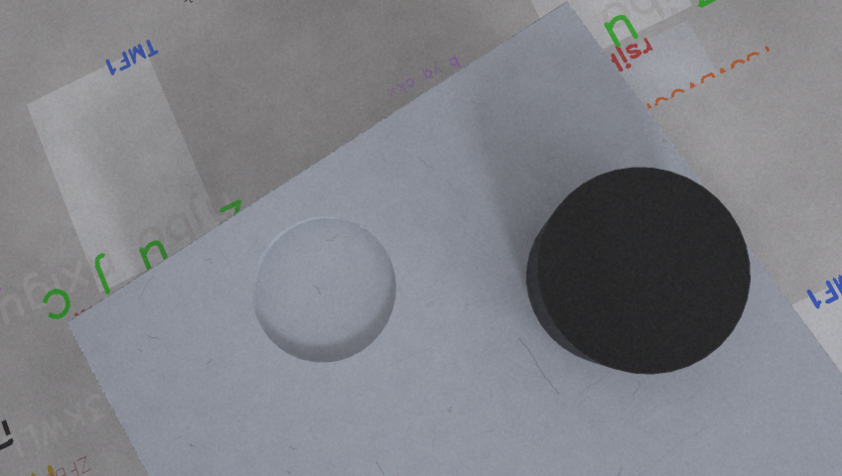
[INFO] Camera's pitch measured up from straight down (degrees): 9 degrees
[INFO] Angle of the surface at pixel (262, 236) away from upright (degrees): 90 degrees
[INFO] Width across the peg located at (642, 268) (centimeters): 5 cm
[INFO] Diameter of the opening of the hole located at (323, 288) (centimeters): 4 cm
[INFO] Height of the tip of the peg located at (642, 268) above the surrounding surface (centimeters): 3 cm
